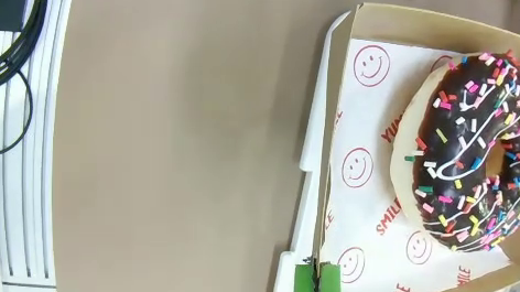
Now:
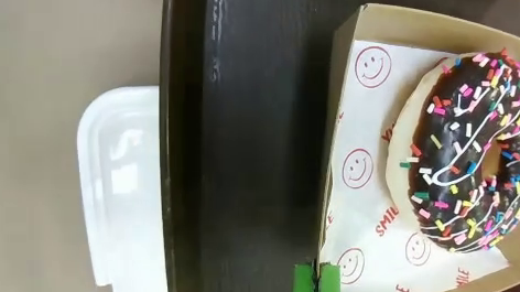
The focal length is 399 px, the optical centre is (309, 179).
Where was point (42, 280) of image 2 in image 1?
[234, 164]
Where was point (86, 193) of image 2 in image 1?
[320, 84]
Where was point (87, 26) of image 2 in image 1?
out of view
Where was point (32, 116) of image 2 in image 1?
[278, 9]
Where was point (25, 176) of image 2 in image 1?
[255, 60]
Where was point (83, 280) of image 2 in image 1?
[273, 169]
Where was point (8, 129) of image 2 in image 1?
[251, 14]
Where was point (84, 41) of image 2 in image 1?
out of view
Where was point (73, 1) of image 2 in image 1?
out of view
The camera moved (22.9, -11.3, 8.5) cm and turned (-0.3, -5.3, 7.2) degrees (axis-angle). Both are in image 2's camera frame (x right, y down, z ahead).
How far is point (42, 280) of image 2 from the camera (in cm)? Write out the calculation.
Same point in image 1: (234, 164)
Lens distortion: too large to triangulate
Estimated depth ≈ 33.2 cm
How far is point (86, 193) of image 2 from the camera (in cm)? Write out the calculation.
Same point in image 1: (320, 84)
Lens distortion: too large to triangulate
Estimated depth ≈ 30.9 cm
